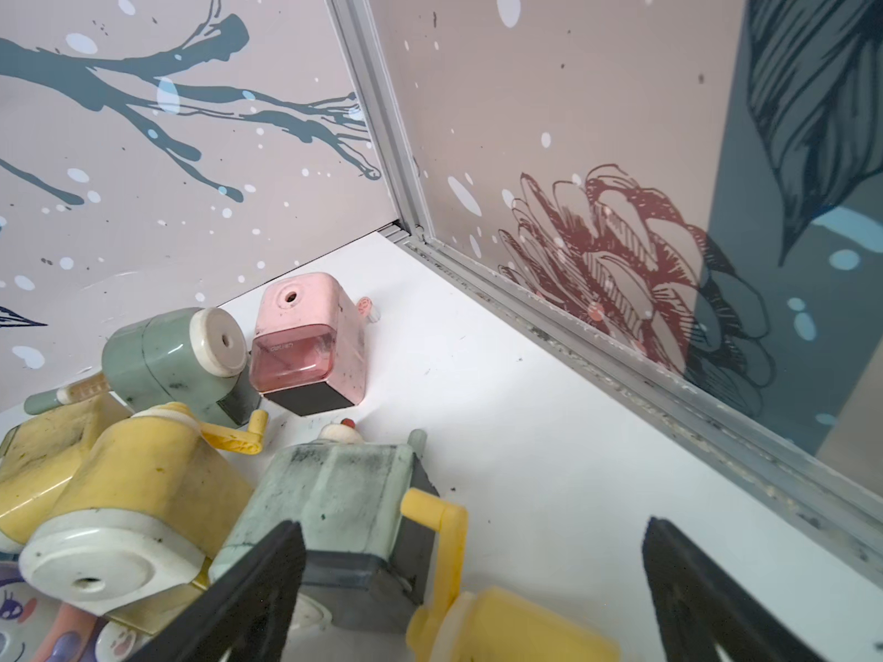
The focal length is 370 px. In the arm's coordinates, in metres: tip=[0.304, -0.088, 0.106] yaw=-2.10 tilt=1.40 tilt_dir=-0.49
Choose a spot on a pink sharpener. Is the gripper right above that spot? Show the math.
Pink sharpener: pixel (313, 344)
Going straight down, the gripper lands at: (506, 624)
Offset right in the image: about -0.116 m
Offset up in the image: about 0.143 m
Image right, in the arm's axes = (cos(yaw), sin(yaw)) = (cos(-2.10), sin(-2.10)) = (-0.505, -0.863)
Image up, in the arm's axes = (-sin(yaw), cos(yaw)) = (0.863, -0.505)
Move = offset right * image right + offset up * image up = -0.116 * (-0.505, -0.863) + 0.143 * (0.863, -0.505) = (0.182, 0.028) m
Target = tip + move = (0.304, -0.088) + (0.182, 0.028) = (0.486, -0.060) m
Length of the move = sqrt(0.182^2 + 0.028^2) = 0.184 m
Lined up (within 0.02 m)? 0.184 >= 0.02, so no
